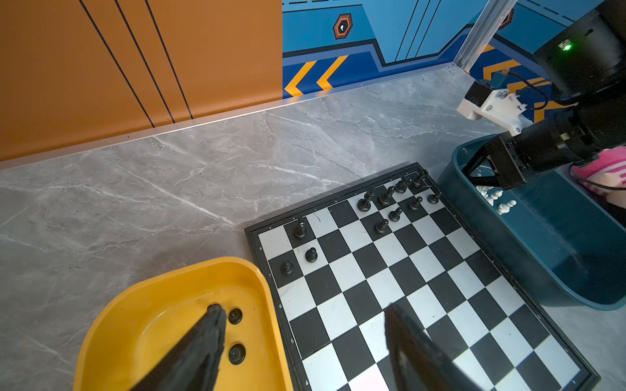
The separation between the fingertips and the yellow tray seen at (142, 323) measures 24.7 centimeters.
